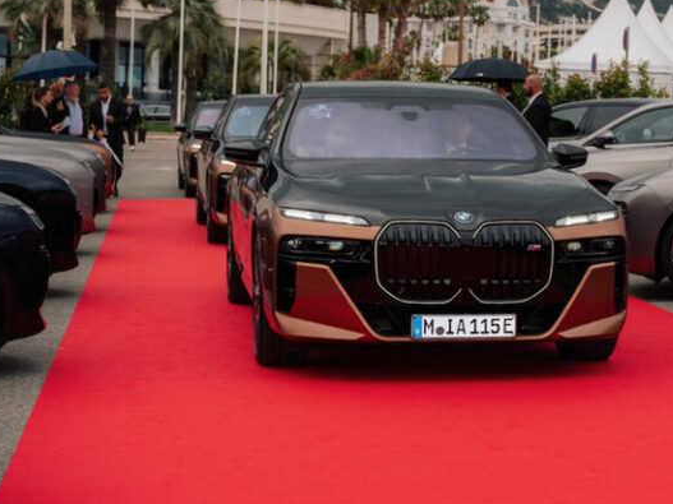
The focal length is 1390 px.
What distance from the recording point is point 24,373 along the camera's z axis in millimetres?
7630

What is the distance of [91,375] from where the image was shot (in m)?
7.59

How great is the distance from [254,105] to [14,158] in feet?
15.6

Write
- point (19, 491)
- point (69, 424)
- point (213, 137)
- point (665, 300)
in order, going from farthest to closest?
point (213, 137)
point (665, 300)
point (69, 424)
point (19, 491)

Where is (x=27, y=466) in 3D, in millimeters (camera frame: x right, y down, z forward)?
(-1227, 853, 5569)

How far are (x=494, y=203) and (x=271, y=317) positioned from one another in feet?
4.35

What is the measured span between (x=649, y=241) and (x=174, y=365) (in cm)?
465

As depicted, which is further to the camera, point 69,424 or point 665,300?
point 665,300

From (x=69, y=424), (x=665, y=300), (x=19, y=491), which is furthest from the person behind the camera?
(x=665, y=300)

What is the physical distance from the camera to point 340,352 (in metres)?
8.34

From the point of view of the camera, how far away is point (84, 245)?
15197mm

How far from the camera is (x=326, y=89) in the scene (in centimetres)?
896

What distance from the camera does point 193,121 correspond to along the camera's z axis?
2288 centimetres

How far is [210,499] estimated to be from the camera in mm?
5086

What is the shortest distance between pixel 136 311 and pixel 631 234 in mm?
3952

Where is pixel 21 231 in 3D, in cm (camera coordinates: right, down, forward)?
(-169, -11, 751)

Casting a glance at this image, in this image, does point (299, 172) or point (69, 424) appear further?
point (299, 172)

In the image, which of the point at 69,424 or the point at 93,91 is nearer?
the point at 69,424

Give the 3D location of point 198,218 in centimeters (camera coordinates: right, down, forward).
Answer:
(-175, -42, 1776)

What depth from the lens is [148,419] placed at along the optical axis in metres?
6.48

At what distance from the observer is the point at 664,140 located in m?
15.1

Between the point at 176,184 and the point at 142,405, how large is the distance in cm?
2031

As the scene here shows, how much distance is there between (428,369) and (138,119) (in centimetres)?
3907
